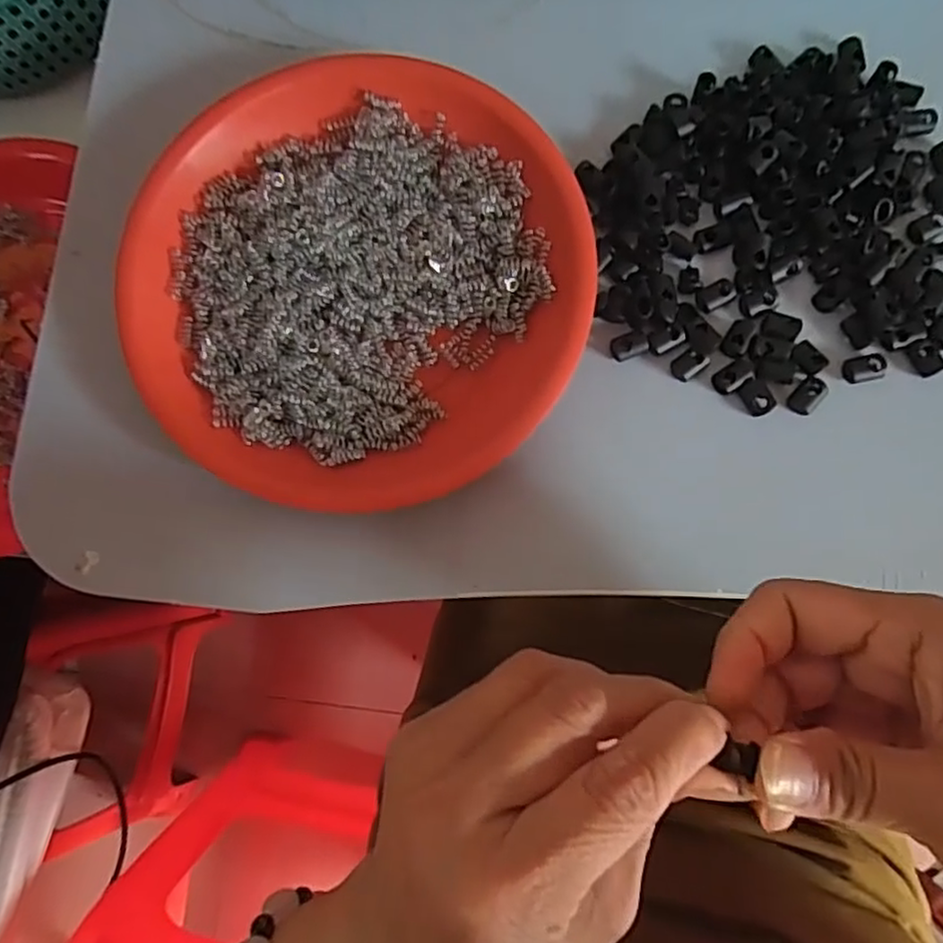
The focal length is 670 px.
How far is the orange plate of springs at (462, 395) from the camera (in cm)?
28.8
